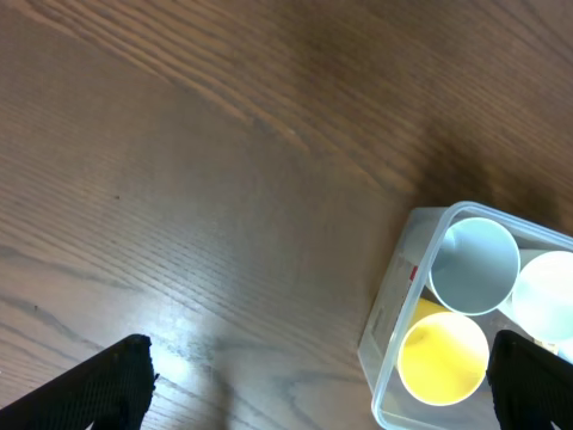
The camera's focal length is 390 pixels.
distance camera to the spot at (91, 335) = 37 centimeters
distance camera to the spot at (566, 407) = 6 centimeters
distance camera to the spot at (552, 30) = 37 centimeters
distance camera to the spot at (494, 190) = 38 centimeters
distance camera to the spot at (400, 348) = 29 centimeters
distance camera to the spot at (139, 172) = 36 centimeters
